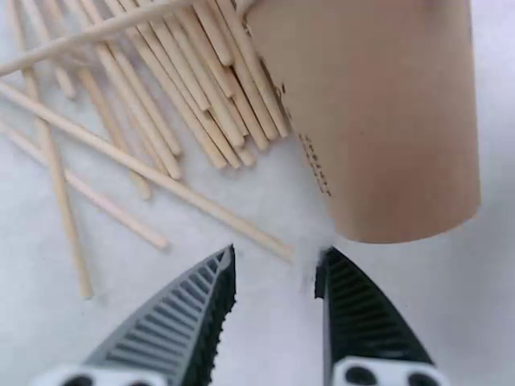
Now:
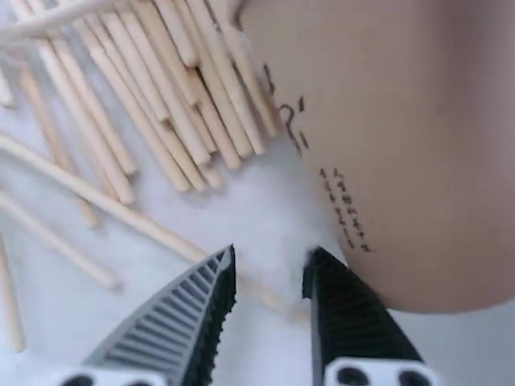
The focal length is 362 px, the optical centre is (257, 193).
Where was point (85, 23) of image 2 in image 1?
[137, 31]
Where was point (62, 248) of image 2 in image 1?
[121, 215]
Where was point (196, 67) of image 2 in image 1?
[231, 65]
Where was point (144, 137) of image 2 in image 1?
[188, 124]
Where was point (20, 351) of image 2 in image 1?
[88, 298]
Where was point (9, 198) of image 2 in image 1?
[74, 175]
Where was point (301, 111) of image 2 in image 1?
moved
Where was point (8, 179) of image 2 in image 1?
[73, 160]
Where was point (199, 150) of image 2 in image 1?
[235, 135]
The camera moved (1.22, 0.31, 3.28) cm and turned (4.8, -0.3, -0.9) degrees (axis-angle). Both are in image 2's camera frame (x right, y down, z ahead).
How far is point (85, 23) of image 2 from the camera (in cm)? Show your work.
In image 1: (137, 31)
Lens distortion: small
With the camera's turn undone = (137, 31) rotated by (-4.8, 0.3, 0.9) degrees = (145, 65)
Parallax in x = 145 - 85 = 60 px
Pixels from centre = 145 - 257 = -112 px
Depth = (focal length * move right - pixels from centre * move ahead) / parallax = (362 * 1.22 - (-112) * 3.28) / 60 = (441.64 - (-367.36)) / 60 = 809 / 60 = 13.5 cm
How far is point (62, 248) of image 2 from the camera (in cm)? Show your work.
In image 1: (121, 215)
Lens distortion: small
With the camera's turn undone = (121, 215) rotated by (-4.8, 0.3, 0.9) degrees = (121, 243)
Parallax in x = 121 - 62 = 59 px
Pixels from centre = 121 - 257 = -136 px
Depth = (focal length * move right - pixels from centre * move ahead) / parallax = (362 * 1.22 - (-136) * 3.28) / 59 = (441.64 - (-446.08)) / 59 = 887.72 / 59 = 15.0 cm
